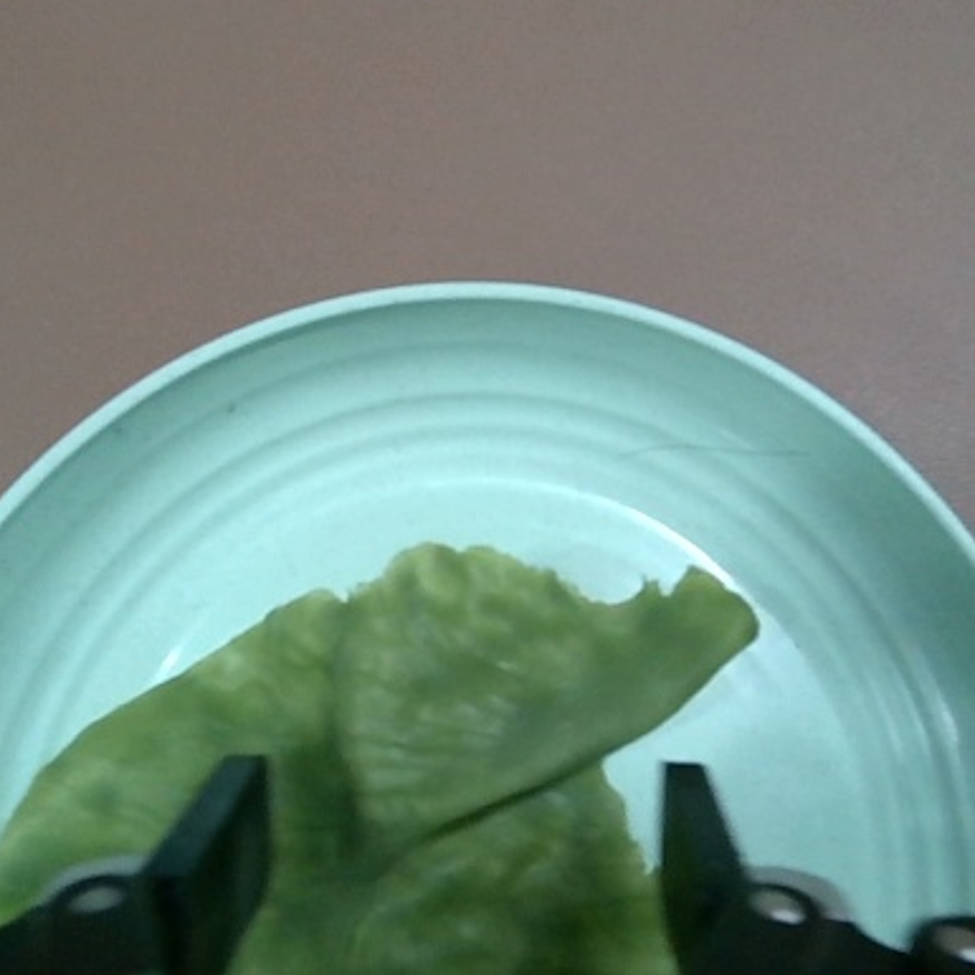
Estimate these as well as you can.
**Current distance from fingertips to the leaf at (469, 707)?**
0.8 in.

